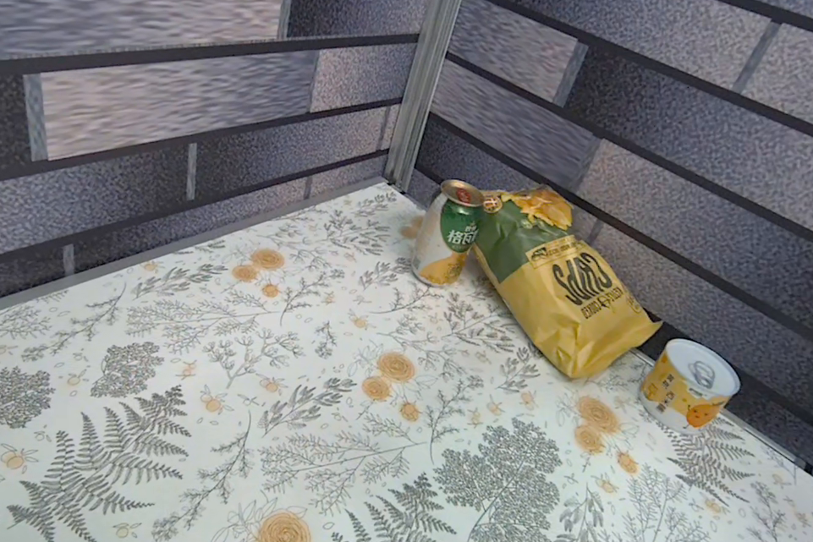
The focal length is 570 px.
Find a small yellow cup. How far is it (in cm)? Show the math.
Pixel: (690, 384)
Edges: (668, 420), (712, 351)
Apparent size = √((712 - 668)² + (420 - 351)²) = 82 px
Actual size ≈ 8.6 cm
Depth = focal length × actual size / apparent size = 570 × 8.6 / 82 = 59.8 cm
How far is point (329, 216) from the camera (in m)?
0.799
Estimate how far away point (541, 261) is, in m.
0.679
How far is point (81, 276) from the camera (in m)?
0.617
